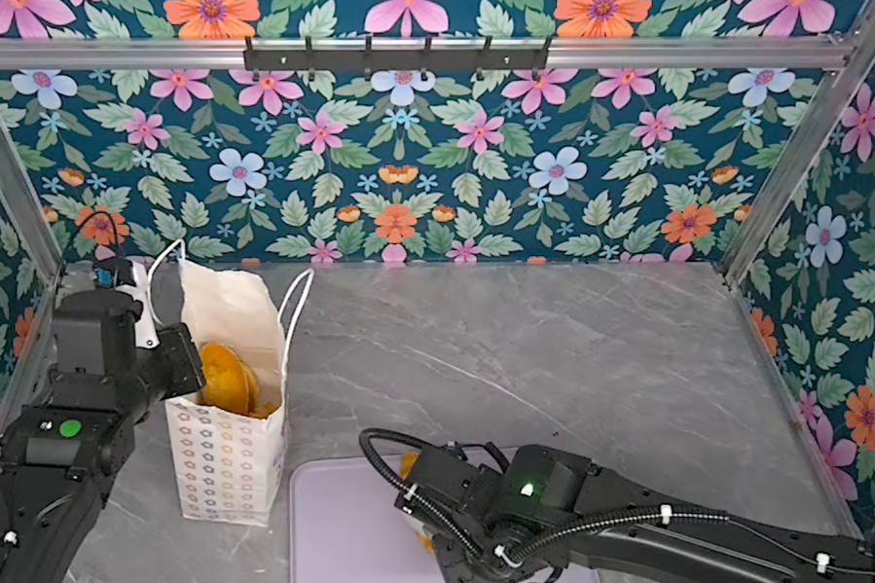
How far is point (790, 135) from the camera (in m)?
1.061
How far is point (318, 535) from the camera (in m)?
0.924
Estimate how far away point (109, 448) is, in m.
0.543
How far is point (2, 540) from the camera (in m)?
0.471
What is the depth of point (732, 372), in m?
1.089
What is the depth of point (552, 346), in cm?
114.0
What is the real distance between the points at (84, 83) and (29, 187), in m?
0.232
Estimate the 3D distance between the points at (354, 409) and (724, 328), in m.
0.620
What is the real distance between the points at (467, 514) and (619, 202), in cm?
77.1
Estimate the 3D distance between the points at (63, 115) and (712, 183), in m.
1.005
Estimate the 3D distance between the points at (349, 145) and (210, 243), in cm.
31.7
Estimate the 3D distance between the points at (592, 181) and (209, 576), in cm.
81.9
